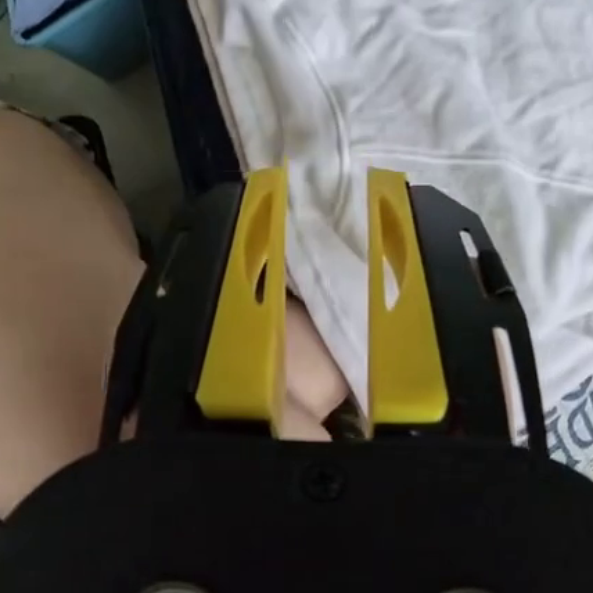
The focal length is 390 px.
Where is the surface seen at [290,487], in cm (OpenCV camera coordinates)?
(-0.1, 2.7, 5.4)

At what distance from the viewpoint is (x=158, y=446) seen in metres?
0.06

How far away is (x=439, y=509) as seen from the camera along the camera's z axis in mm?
50

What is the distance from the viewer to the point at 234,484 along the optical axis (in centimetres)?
5.5

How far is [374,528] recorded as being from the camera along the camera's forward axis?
50mm

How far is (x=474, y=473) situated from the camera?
0.05 meters

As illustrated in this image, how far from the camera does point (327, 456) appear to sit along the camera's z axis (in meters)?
0.06

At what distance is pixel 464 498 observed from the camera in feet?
0.17

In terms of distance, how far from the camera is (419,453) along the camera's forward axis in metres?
0.06

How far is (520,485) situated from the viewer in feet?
0.17

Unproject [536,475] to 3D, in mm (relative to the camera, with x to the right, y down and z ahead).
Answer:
(35, 29, 51)

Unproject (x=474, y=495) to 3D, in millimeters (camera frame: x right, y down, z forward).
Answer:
(24, 30, 51)
